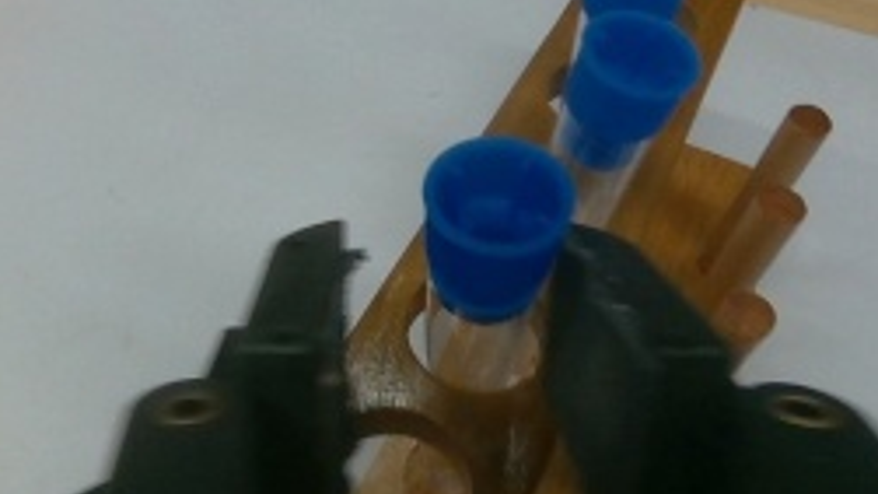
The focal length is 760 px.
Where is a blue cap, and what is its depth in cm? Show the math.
Location: (501, 190)
Edge pixels: (498, 138), (498, 320)
Span in pixels = 320 - 138 = 182 px
True span ≈ 1.9 cm
Depth = focal length × true span / span in pixels = 760 × 1.9 / 182 = 7.9 cm
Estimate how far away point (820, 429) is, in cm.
6.6
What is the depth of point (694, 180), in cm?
23.0
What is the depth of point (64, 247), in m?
0.238
